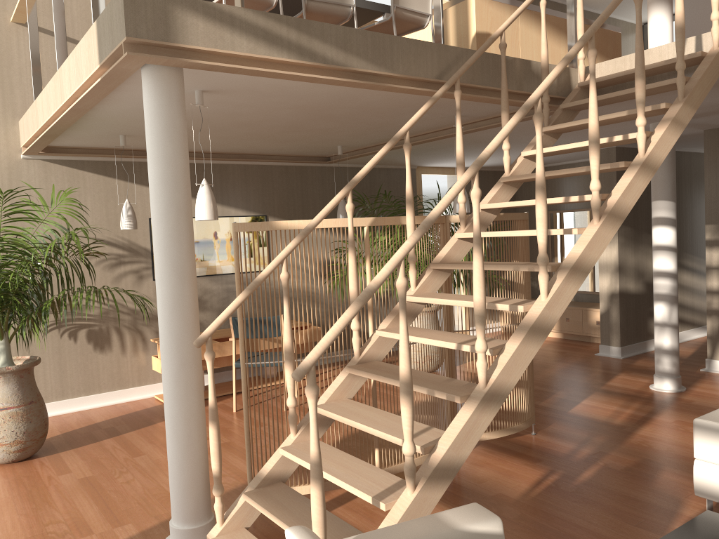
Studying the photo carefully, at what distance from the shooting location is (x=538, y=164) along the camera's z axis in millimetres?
2827

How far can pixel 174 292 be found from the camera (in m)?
3.06

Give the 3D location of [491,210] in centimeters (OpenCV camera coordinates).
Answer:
(84, -37, 395)

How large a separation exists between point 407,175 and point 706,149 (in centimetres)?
409

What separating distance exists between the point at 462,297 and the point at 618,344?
4.48 metres

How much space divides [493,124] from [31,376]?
4.13 meters

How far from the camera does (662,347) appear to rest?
5599 millimetres

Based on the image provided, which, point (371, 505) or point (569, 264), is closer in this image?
point (569, 264)

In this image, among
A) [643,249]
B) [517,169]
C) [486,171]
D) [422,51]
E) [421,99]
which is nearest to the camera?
[422,51]

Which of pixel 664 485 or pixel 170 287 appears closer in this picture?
pixel 170 287

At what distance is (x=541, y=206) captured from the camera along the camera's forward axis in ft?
9.27

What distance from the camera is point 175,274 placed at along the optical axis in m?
3.06

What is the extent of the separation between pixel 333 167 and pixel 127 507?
479cm

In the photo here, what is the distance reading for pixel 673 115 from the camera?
345 centimetres

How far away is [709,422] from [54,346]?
5.33 m

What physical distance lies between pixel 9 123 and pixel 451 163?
5068 mm

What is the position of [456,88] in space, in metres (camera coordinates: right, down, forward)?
(0.59, -1.11, 3.79)

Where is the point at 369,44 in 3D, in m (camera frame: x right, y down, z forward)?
(0.06, -1.28, 3.55)

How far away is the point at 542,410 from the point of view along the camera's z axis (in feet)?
17.0

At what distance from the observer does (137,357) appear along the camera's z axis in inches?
246

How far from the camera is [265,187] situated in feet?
23.1

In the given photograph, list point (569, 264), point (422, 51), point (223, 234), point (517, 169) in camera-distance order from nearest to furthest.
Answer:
point (569, 264)
point (422, 51)
point (517, 169)
point (223, 234)

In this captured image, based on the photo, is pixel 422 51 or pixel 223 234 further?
pixel 223 234
